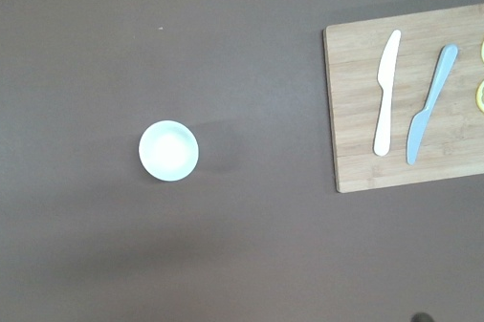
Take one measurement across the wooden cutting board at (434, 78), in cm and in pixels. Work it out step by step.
True size ≈ 23.9 cm
Opposite edges: (425, 12), (448, 178)
Size in pixels = √((448 - 425)² + (178 - 12)²) = 168 px
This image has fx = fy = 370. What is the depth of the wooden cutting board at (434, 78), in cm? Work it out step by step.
Distance = focal length × true size / size in pixels = 370 × 23.9 / 168 = 52.6 cm
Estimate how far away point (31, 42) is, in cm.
51.7
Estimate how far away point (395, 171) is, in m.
0.55
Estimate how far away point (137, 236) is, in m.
0.58
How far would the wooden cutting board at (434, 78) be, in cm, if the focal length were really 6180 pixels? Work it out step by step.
Distance = focal length × true size / size in pixels = 6180 × 23.9 / 168 = 879.2 cm
